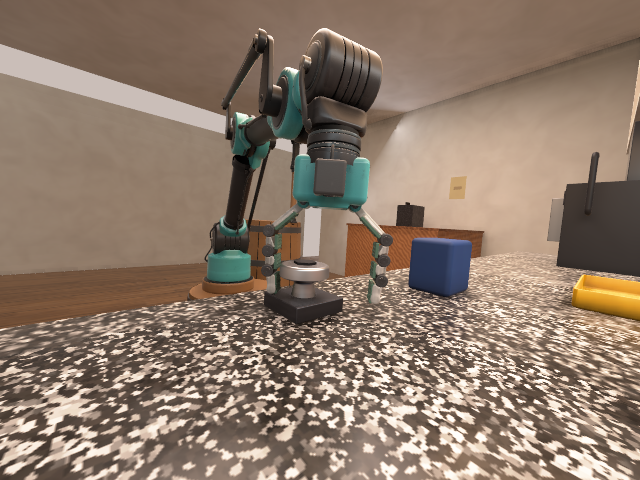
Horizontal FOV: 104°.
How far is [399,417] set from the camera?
0.141 m

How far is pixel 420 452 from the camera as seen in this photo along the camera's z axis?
120mm

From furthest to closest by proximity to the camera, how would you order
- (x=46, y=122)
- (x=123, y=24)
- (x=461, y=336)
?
1. (x=46, y=122)
2. (x=123, y=24)
3. (x=461, y=336)

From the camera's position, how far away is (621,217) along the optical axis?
76.0 centimetres

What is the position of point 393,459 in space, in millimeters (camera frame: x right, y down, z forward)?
(34, 102, 115)

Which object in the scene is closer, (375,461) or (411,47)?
(375,461)

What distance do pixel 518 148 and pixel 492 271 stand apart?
3.037m

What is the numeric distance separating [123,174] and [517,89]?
19.665 feet

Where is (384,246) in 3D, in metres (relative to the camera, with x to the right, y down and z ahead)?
(0.074, 0.007, 0.287)

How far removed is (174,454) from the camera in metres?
0.112

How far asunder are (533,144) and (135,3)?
13.505ft

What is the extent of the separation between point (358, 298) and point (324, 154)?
208mm

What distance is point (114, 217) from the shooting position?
439.9 centimetres

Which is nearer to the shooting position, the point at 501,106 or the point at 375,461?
the point at 375,461

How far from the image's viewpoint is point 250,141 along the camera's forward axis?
2.071ft

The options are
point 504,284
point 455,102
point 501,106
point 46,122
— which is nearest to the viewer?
point 504,284

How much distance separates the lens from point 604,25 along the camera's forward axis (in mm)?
2100

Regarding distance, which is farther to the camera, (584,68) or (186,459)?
(584,68)

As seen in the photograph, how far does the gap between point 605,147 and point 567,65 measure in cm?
94.4

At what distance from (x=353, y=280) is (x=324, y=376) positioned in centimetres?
30.7

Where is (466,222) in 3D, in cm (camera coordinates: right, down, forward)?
(191.7, -22.9, 325.7)

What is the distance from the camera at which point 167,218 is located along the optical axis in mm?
4929

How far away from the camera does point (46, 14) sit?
91.82 inches
